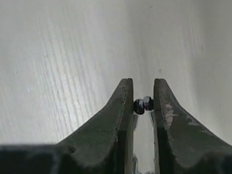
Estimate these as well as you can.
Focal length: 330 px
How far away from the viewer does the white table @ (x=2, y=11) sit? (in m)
about 0.28 m
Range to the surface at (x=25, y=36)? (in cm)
about 29 cm
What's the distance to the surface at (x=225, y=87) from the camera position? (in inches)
about 12 in
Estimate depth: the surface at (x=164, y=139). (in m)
about 0.08 m
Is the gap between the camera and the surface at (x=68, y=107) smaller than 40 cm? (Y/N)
Y
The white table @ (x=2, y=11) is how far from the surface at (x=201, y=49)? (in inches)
about 7 in
